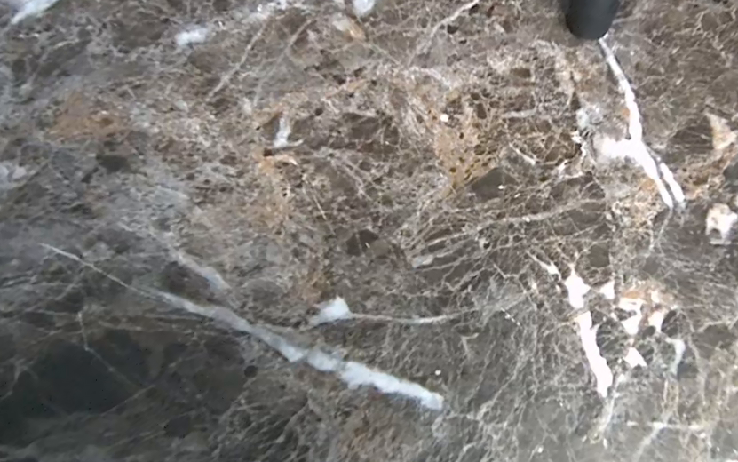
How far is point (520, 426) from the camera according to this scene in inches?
7.02

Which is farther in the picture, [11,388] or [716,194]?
[716,194]

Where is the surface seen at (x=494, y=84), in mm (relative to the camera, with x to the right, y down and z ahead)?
(46, -50, 214)

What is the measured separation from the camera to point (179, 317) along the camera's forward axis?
0.184m

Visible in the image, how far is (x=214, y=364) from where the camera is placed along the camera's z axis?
0.181 meters

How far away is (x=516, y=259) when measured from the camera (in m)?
0.194

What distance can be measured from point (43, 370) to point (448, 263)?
0.111 metres

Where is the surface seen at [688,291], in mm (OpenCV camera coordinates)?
(114, 20, 194)

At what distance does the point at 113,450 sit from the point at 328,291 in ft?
0.215

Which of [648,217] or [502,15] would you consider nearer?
[648,217]

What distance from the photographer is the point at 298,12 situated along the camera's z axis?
0.216m

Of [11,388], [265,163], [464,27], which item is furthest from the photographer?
[464,27]

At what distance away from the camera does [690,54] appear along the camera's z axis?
225 mm

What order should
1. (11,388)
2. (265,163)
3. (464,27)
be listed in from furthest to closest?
(464,27) > (265,163) > (11,388)

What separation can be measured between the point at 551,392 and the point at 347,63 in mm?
123

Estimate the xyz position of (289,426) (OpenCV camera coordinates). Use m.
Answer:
(-0.021, 0.051, 0.177)

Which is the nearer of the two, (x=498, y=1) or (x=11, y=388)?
(x=11, y=388)

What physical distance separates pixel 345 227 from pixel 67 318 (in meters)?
0.076

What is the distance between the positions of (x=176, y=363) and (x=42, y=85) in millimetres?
86

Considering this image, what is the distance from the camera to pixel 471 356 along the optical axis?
7.27 inches

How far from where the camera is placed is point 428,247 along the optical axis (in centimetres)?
19.4

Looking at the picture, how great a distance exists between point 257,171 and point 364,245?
3.9cm

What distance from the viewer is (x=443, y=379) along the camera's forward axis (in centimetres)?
18.2
